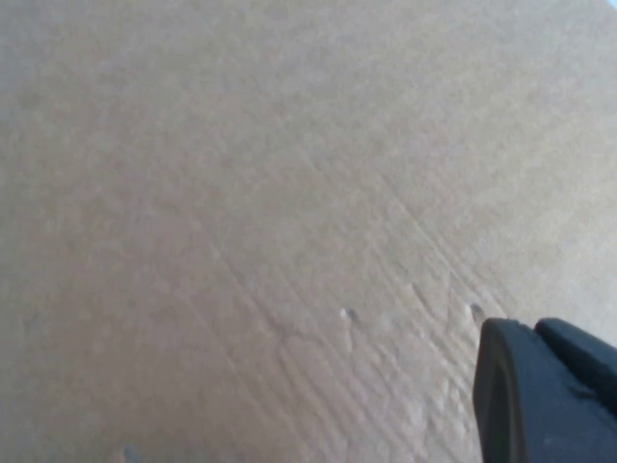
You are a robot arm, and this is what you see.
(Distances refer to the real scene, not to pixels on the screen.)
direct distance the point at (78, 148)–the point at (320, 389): 114 millimeters
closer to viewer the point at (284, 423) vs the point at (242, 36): The point at (284, 423)
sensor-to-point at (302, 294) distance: 184 millimeters
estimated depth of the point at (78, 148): 200 millimeters
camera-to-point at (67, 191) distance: 191 millimeters
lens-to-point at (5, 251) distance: 178 millimeters
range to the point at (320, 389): 170 millimeters
